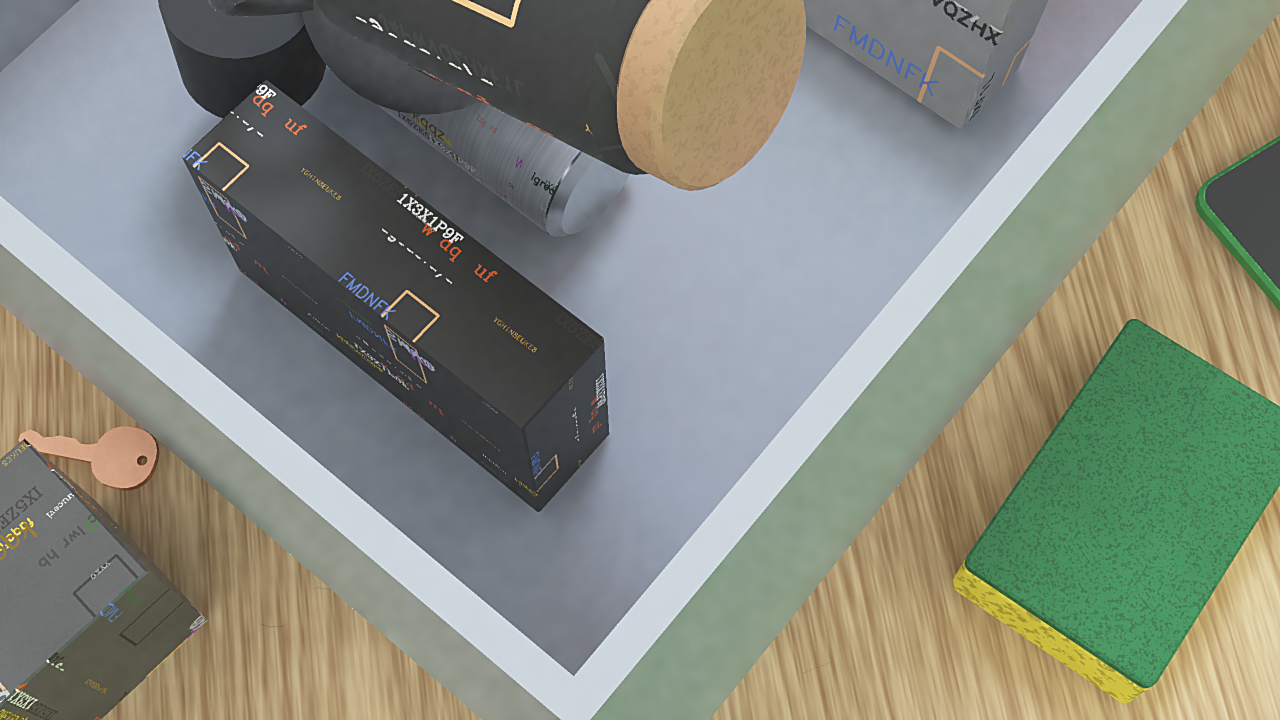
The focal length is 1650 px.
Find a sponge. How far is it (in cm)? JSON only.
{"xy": [1129, 512], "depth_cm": 56.7}
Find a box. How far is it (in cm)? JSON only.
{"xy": [405, 294], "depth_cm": 54.3}
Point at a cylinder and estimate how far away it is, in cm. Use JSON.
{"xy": [239, 54], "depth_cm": 57.8}
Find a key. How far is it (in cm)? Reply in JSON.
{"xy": [107, 455], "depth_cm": 61.7}
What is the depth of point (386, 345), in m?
0.567
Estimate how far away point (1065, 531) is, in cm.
56.5
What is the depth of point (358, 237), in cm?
55.1
